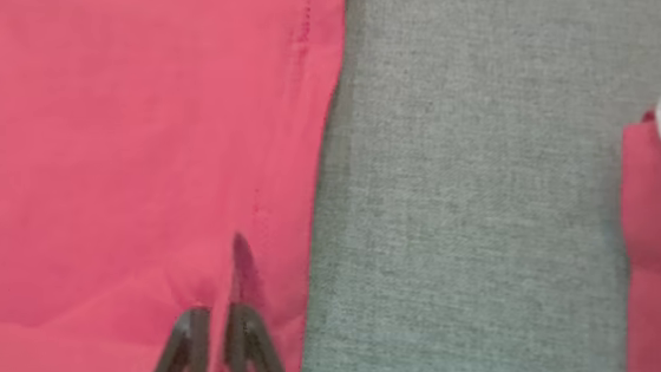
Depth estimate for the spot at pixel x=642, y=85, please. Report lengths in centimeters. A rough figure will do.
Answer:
20 cm
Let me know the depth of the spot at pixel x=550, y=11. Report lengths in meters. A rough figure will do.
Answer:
0.22 m
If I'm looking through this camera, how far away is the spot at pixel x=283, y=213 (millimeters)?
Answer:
158 mm
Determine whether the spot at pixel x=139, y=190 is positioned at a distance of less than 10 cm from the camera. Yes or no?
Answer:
no
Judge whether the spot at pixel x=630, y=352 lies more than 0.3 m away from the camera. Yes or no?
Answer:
no
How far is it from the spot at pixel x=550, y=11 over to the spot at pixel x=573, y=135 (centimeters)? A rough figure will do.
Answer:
5 cm
